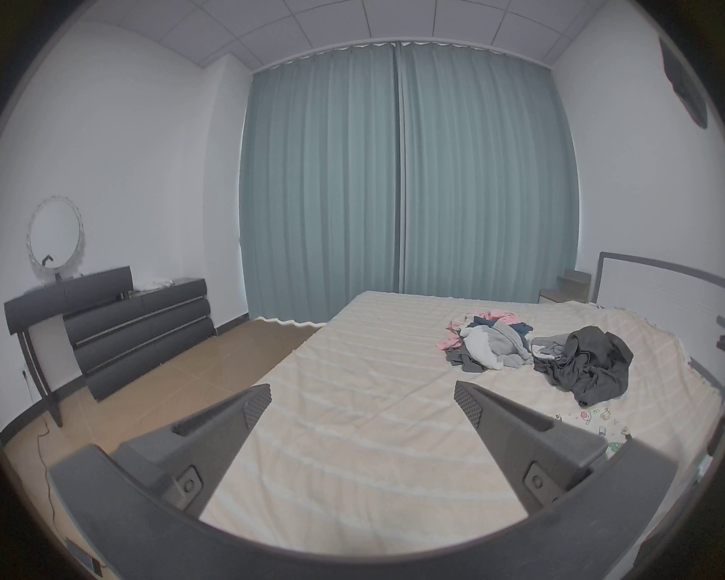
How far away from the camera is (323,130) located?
1.429 metres

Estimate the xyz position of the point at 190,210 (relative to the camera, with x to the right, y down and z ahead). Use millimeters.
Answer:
(-1476, -687, 1276)

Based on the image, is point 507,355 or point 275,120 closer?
point 507,355

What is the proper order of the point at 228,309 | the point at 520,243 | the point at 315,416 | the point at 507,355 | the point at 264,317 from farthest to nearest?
the point at 264,317
the point at 228,309
the point at 520,243
the point at 507,355
the point at 315,416

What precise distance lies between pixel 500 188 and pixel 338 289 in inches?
65.45

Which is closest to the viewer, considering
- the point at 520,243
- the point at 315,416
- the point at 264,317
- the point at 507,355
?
the point at 315,416

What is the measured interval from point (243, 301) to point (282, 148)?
161.8cm

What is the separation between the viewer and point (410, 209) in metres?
1.469

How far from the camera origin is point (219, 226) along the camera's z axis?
1.514 m

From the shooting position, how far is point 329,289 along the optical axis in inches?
70.99

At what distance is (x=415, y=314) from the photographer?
104.8 centimetres

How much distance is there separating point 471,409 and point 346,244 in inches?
65.50

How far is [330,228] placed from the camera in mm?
1650

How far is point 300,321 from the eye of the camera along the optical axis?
1.961 m

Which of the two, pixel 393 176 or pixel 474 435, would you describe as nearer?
pixel 474 435

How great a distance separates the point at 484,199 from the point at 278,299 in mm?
2108

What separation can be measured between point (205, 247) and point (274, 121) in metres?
1.387

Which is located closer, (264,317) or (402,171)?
(402,171)

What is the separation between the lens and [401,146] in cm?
134.1

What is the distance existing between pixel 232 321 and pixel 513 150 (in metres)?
3.097

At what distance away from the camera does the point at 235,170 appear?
5.067ft

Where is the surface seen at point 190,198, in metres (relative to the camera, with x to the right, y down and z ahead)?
(-1.479, -0.784, 1.249)

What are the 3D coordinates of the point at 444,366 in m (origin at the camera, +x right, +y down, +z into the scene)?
(0.260, 0.242, 0.572)
